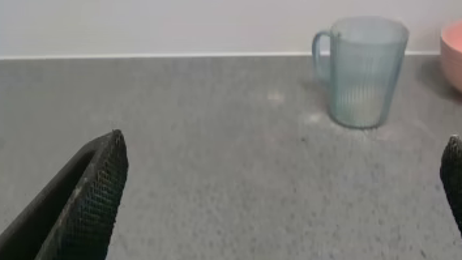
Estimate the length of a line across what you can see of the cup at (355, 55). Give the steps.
Actual size ≈ 12.7 cm
Opposite edges: (338, 123), (366, 17)
Size in pixels = √((366 - 338)² + (123 - 17)²) = 110 px
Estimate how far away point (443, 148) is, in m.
0.467
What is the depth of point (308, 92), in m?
0.579
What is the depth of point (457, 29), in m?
0.556
